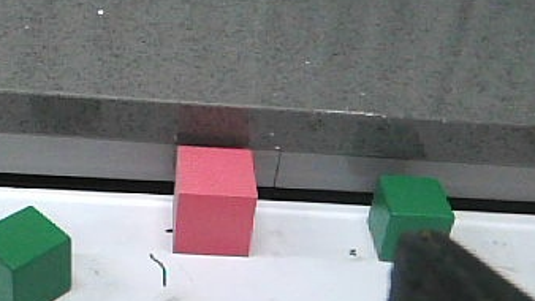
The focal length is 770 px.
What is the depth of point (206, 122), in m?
0.62
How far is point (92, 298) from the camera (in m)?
0.55
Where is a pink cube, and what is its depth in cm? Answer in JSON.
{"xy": [214, 178], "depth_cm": 58.5}
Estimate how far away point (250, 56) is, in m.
0.68
